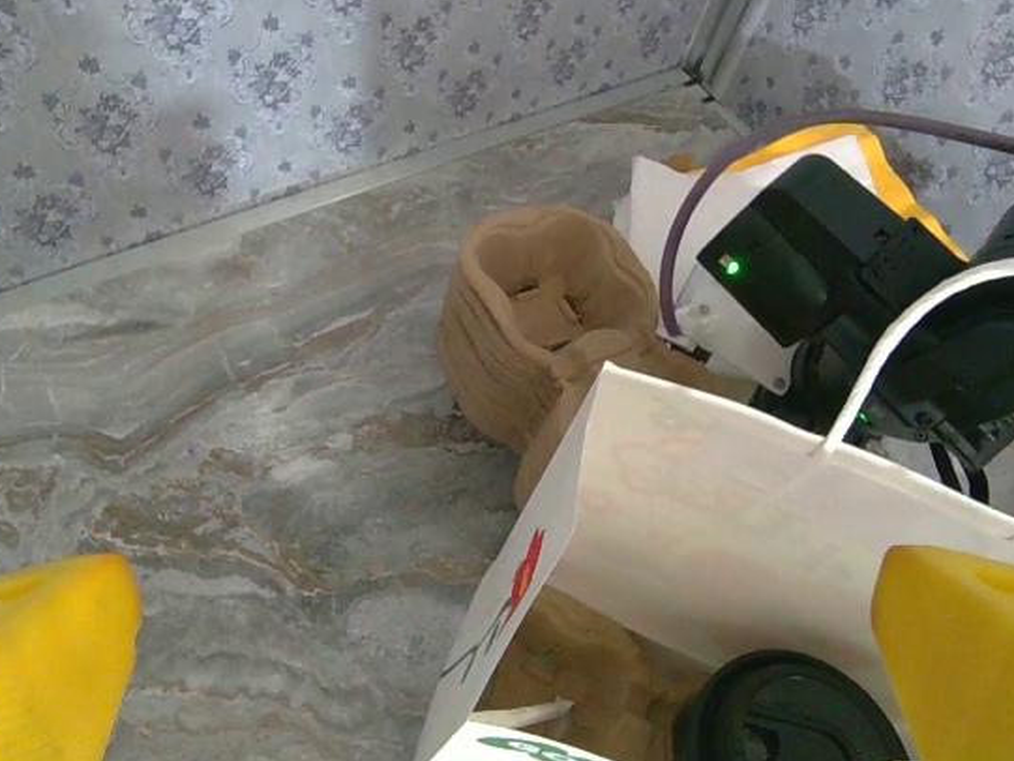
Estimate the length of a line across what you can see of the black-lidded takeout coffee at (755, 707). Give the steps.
Real size ≈ 7.9 cm
Endpoints: (685, 707), (879, 707)
Size in pixels = 879 − 685 = 194 px
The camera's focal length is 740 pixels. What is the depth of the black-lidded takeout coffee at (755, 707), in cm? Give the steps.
Depth = focal length × real size / size in pixels = 740 × 7.9 / 194 = 30.1 cm
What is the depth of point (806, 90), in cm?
74.9
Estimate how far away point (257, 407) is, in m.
0.487
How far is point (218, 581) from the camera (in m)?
0.422
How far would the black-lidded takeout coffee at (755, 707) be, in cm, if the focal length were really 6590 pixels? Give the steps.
Depth = focal length × real size / size in pixels = 6590 × 7.9 / 194 = 268.4 cm
